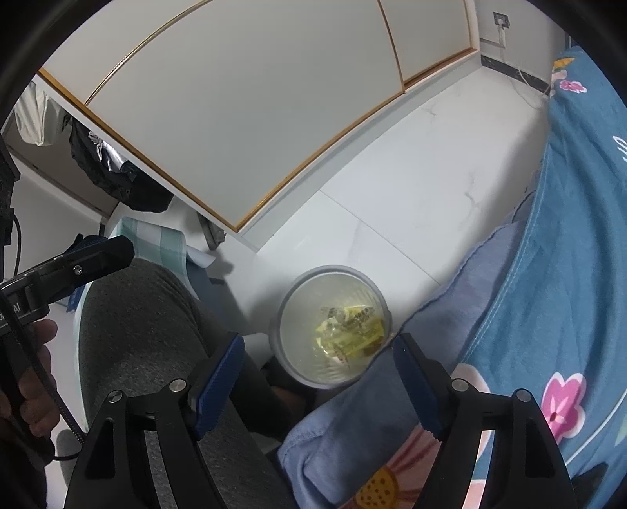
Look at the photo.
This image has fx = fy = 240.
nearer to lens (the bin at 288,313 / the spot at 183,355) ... the spot at 183,355
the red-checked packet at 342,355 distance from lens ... 516 millimetres
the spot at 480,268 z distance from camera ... 183 millimetres
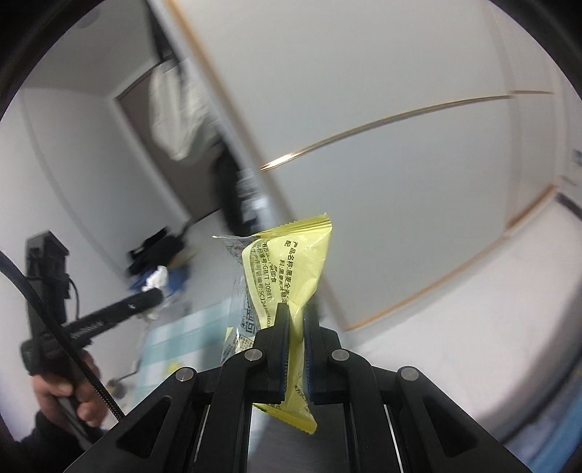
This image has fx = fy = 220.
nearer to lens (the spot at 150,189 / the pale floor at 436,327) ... the pale floor at 436,327
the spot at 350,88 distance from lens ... 293 millimetres
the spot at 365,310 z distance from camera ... 644 millimetres
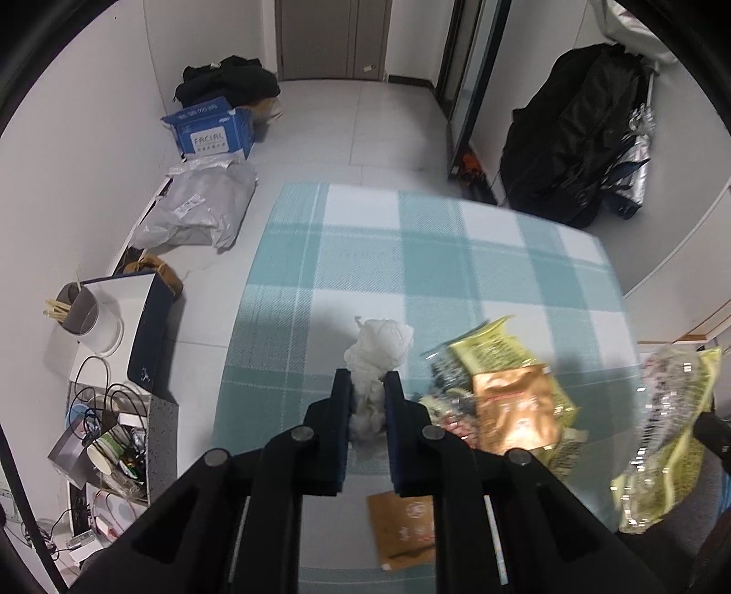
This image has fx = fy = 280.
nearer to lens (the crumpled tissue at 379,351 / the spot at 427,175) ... the crumpled tissue at 379,351
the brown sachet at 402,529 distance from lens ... 147 millimetres
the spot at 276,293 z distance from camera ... 224 millimetres
